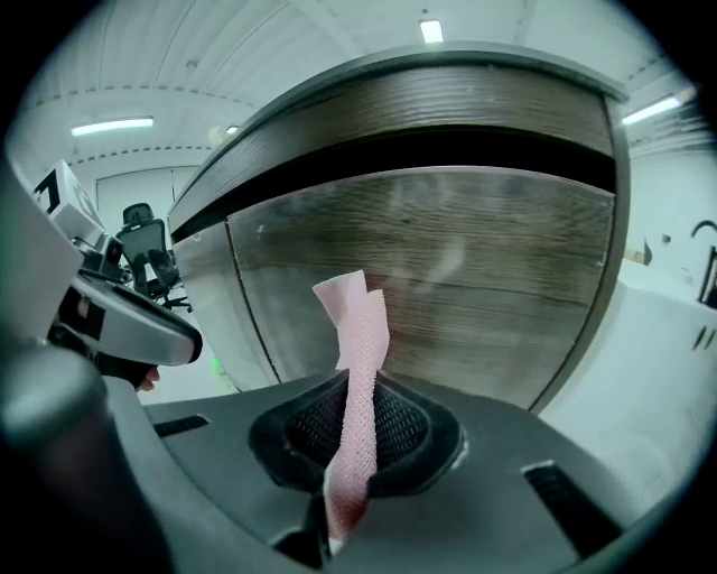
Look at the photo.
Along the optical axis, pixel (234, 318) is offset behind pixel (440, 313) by 14.8 centimetres.
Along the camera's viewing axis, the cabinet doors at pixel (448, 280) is 10.3 centimetres out.
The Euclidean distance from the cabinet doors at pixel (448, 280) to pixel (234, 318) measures 32.8 centimetres.
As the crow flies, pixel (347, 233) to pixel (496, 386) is 18.0 centimetres.
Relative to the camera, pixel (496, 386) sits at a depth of 11.2 centimetres.
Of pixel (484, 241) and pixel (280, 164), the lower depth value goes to pixel (484, 241).
